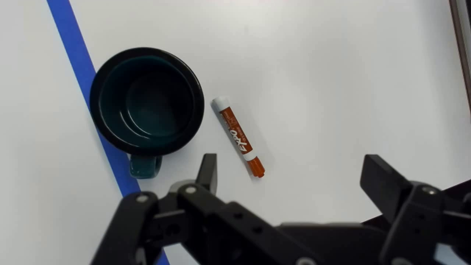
Input: Compared with panning left, does panning the camera right carry less or more chance of the dark teal mug blocking the middle of the view?
Output: less
Input: Would turning the camera right reduce the error in centring the dark teal mug?
Output: no
